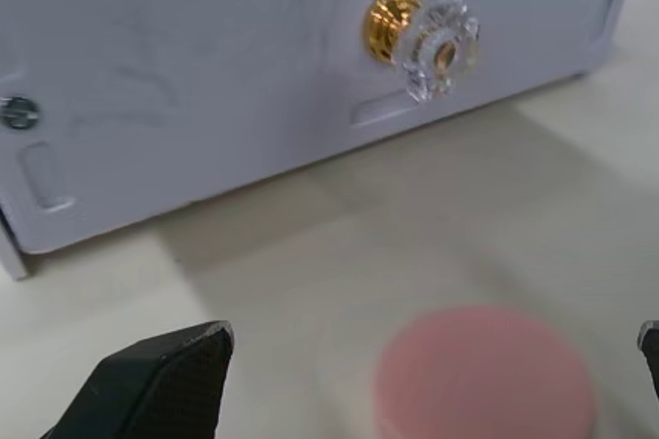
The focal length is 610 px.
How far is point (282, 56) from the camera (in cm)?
19.2
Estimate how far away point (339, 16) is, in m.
0.192
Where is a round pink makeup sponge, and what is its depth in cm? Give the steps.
Pixel: (482, 392)
Endpoints: (376, 410), (593, 410)
Size in pixels = 593 - 376 = 217 px
True size: about 5.3 cm
Distance from the camera = focal length * true size / size in pixels = 610 * 5.3 / 217 = 14.9 cm
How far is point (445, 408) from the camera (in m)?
0.145
